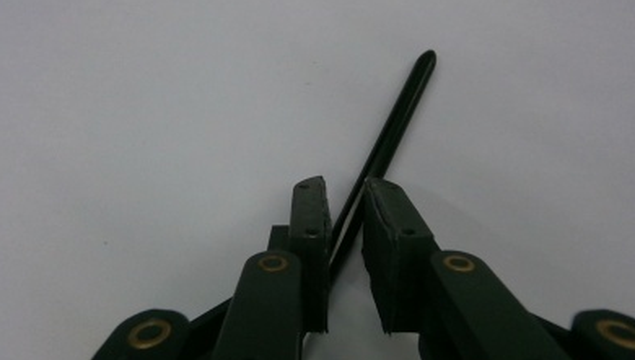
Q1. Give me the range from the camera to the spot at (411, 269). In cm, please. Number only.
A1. 7.2

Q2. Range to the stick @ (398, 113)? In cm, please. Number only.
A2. 12.2

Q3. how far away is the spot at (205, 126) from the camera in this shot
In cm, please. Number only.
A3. 12.2

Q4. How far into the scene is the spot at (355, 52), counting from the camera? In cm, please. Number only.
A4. 13.3

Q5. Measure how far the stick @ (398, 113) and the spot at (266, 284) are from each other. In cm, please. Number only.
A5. 8.1

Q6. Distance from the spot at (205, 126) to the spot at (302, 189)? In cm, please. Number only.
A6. 5.1

